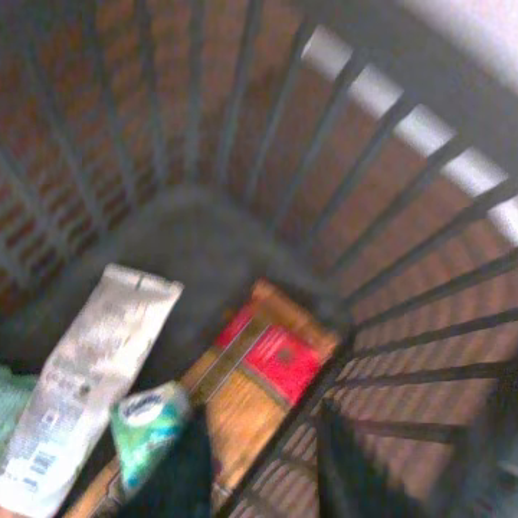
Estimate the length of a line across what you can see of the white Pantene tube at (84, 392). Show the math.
Real span ~ 5.7 cm
Opposite edges: (43, 369), (110, 407)
Apparent span = sqrt((110 - 43)**2 + (407 - 369)**2) = 77 px
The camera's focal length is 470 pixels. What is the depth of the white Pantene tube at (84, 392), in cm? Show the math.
Distance from the camera = focal length * real span / apparent span = 470 * 5.7 / 77 = 34.8 cm
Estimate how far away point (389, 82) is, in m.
0.242
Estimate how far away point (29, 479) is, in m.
0.312
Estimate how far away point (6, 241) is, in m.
0.317
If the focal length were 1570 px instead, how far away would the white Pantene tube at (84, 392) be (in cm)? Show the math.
Distance from the camera = focal length * real span / apparent span = 1570 * 5.7 / 77 = 116.2 cm
